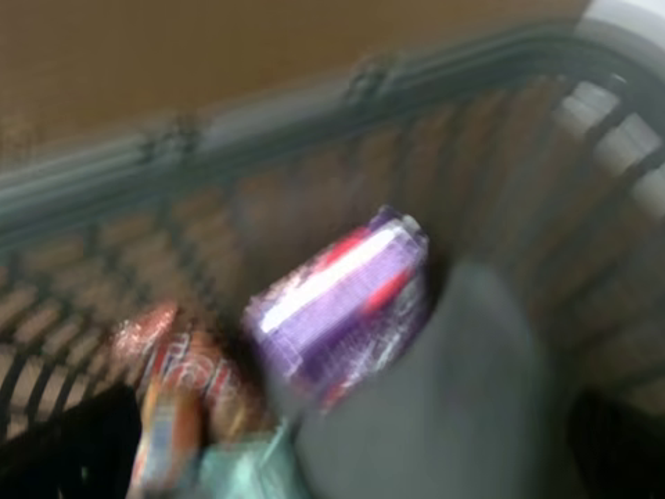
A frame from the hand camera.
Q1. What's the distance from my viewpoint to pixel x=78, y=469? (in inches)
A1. around 3.1 in

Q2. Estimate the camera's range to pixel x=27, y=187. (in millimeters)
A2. around 196 mm

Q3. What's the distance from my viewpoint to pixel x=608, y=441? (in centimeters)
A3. around 7.7 cm

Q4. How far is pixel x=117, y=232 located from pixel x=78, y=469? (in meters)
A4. around 0.173 m

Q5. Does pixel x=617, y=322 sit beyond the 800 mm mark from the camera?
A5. no

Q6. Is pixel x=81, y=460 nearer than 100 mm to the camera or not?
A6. yes

